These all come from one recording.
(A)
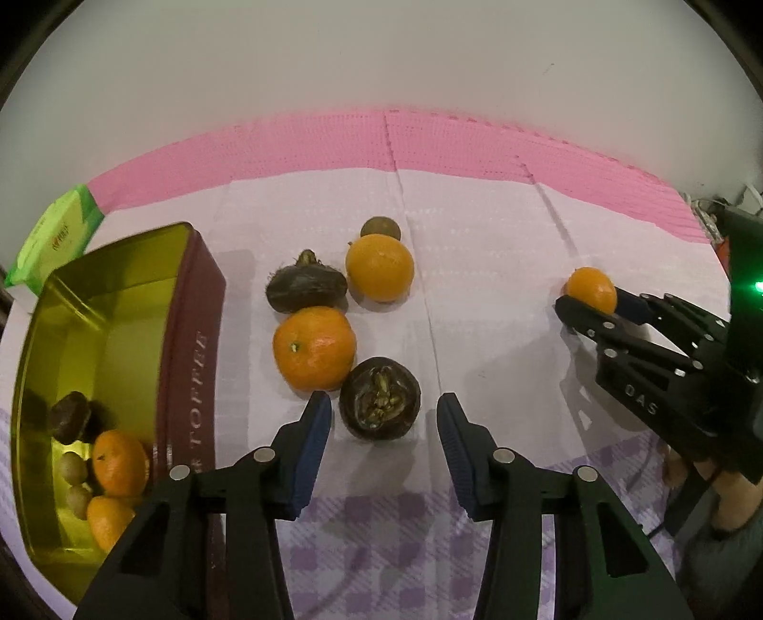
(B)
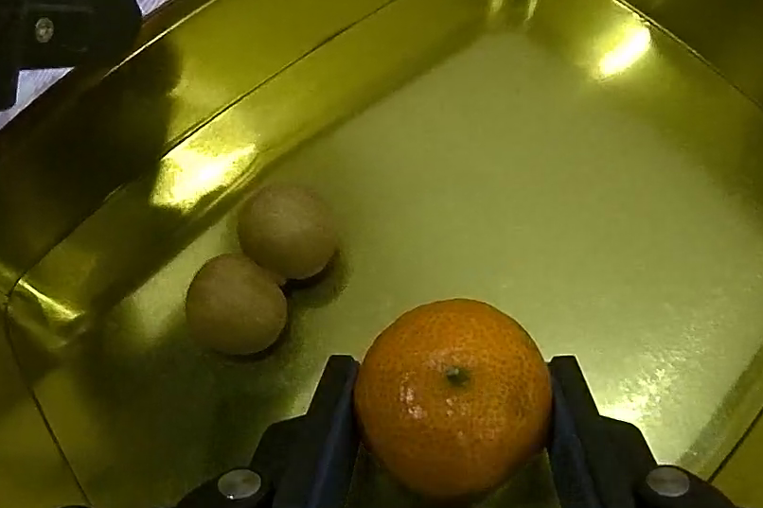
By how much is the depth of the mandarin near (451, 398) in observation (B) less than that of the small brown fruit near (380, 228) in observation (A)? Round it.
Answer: 8cm
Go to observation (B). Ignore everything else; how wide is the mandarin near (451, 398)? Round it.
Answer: 4cm
